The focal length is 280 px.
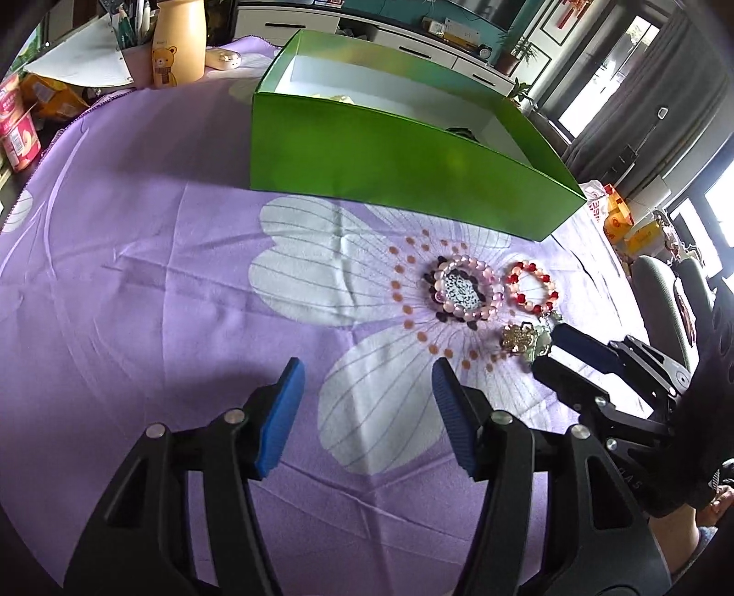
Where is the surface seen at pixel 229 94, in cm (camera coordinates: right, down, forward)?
(-14.6, -20.8, 21.8)

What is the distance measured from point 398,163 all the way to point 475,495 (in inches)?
8.07

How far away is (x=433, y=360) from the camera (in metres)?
0.15

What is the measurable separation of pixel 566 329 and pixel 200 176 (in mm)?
272

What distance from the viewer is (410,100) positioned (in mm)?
293

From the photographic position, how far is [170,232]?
136mm

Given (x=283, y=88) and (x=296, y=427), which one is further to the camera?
(x=283, y=88)

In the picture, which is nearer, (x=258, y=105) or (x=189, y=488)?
(x=189, y=488)

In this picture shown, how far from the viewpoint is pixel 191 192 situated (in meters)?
0.15

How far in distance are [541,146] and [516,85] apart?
247.5 centimetres

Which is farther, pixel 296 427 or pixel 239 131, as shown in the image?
pixel 239 131

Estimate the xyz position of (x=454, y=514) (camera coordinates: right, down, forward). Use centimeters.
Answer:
(4.8, 12.3, 11.3)

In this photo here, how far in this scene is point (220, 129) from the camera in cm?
18.8

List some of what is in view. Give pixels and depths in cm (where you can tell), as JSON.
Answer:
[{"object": "tan bottle", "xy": [177, 46]}, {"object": "red bracelet", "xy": [531, 286]}, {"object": "pink bracelet", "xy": [460, 288]}, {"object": "green box", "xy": [389, 169], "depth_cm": 16.6}, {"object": "purple cloth", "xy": [137, 284], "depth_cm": 11.7}]

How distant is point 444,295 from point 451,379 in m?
0.08

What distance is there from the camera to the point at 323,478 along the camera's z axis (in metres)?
0.11

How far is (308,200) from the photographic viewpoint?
17.9cm

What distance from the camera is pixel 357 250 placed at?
0.17 meters
